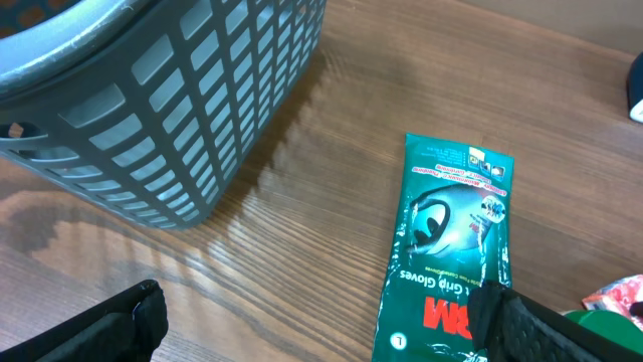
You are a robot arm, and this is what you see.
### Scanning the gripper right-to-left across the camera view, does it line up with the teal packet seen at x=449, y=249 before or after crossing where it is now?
before

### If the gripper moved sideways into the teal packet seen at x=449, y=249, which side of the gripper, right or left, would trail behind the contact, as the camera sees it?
left

